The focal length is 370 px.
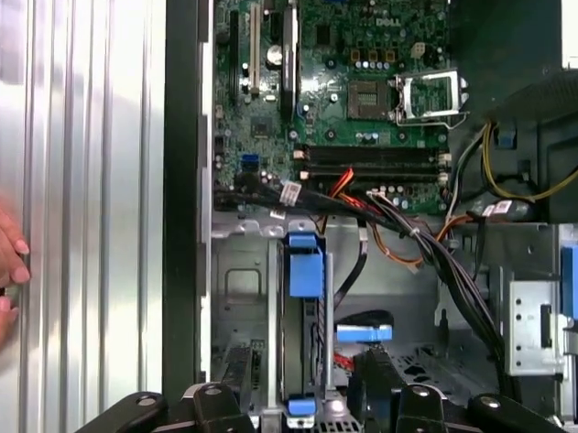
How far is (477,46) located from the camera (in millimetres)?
339

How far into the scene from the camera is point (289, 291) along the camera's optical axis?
228mm

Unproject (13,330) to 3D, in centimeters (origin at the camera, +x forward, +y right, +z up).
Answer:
(36.5, -28.2, -11.7)

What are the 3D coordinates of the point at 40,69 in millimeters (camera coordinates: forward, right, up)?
(372, -257, 153)

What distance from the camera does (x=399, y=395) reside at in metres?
0.11

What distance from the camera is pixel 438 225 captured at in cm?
38.5

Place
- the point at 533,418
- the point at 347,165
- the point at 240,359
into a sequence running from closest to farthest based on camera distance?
the point at 533,418
the point at 240,359
the point at 347,165

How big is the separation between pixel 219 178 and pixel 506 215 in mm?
258

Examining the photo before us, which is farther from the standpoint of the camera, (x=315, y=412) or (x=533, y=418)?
(x=315, y=412)

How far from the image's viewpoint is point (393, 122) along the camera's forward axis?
376 mm

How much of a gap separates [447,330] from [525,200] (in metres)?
0.15

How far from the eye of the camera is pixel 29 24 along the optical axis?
37.4 centimetres

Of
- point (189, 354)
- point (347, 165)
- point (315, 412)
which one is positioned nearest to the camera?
point (189, 354)

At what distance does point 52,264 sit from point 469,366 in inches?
16.73

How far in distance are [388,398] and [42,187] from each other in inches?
15.51

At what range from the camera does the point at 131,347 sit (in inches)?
14.57

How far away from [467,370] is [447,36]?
34.0cm

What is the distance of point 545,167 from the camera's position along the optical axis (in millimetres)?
386

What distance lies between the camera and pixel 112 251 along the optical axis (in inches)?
14.60

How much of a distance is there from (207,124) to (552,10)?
0.833 feet

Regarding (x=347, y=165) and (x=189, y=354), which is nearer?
(x=189, y=354)

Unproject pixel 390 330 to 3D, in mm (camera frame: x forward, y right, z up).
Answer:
(200, 56, -63)

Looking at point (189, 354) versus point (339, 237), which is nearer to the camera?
point (189, 354)
